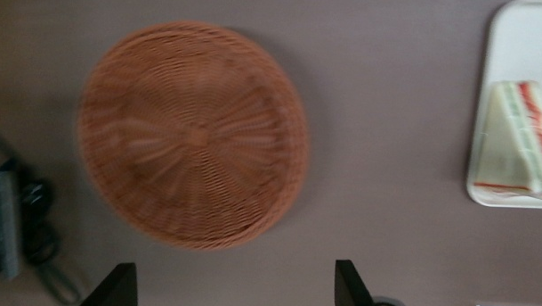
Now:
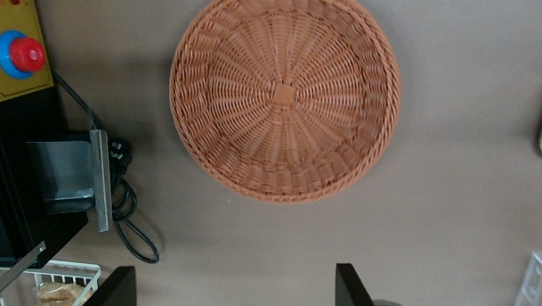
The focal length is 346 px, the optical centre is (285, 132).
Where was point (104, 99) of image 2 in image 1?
[25, 140]
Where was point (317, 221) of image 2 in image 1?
[244, 267]
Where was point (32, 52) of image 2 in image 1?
out of view
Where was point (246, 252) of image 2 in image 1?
[175, 299]
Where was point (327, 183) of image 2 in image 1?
[244, 227]
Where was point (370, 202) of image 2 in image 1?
[298, 246]
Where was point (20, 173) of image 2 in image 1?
out of view
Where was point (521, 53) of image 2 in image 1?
[438, 93]
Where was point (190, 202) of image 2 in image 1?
[114, 245]
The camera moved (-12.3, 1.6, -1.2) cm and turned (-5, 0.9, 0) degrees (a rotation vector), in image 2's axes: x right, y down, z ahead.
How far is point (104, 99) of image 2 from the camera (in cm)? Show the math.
Same point in image 1: (25, 140)
Lens distortion: small
Without the rotation = (25, 140) rotated by (5, -0.9, 0) degrees = (16, 110)
Disparity in x = 16 − 104 = -88 px
Pixels from centre = 16 − 285 = -269 px
Depth = (focal length × move right − pixels from centre × move ahead) ÷ disparity = (346 × (-12.3) − (-269) × (-1.2)) ÷ (-88) = (-4255.8 − 322.8) ÷ (-88) = -4578.6 ÷ (-88) = 52.0 cm
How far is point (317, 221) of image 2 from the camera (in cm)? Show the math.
Same point in image 1: (244, 267)
Lens distortion: small
Without the rotation = (244, 267) rotated by (5, -0.9, 0) degrees = (240, 233)
Disparity in x = 240 − 317 = -77 px
Pixels from centre = 240 − 285 = -45 px
Depth = (focal length × move right − pixels from centre × move ahead) ÷ disparity = (346 × (-12.3) − (-45) × (-1.2)) ÷ (-77) = (-4255.8 − 54) ÷ (-77) = -4309.8 ÷ (-77) = 56.0 cm
